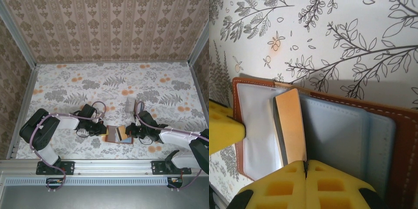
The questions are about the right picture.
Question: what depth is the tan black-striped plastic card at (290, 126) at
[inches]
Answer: Somewhere near 4.2 inches.

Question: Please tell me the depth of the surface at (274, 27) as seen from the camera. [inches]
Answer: Roughly 4.7 inches from the viewpoint.

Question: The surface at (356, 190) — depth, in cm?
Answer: Roughly 6.1 centimeters from the viewpoint.

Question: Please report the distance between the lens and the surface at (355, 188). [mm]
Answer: I'd estimate 63 millimeters.

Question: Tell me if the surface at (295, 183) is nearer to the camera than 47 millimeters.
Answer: Nope.

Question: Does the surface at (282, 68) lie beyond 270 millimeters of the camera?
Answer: Nope.

